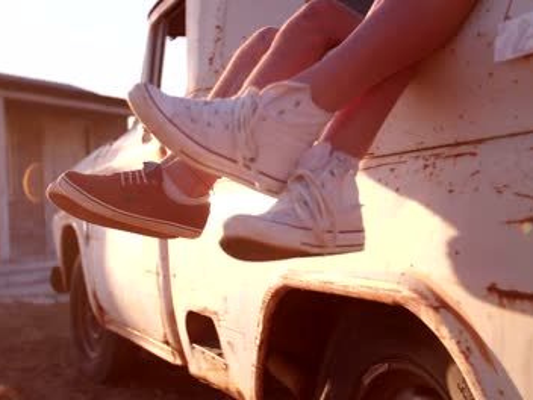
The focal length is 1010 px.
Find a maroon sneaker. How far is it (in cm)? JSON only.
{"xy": [129, 203], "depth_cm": 159.4}
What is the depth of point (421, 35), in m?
1.345
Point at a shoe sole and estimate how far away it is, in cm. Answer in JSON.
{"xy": [194, 146], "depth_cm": 141.6}
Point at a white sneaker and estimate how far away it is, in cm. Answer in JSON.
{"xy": [236, 131], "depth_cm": 141.7}
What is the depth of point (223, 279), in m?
1.911
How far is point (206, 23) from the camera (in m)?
1.956
